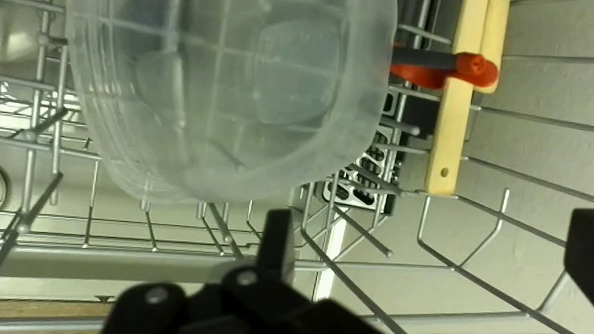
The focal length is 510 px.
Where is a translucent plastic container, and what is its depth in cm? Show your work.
Pixel: (232, 25)
Edge pixels: (72, 67), (388, 67)
Apparent size = 388 - 72 = 316 px
Real size ~ 15.6 cm
Depth = focal length * real size / apparent size = 510 * 15.6 / 316 = 25.2 cm
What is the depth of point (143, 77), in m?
0.235
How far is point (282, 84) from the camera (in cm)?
25.0
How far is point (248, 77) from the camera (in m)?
0.242
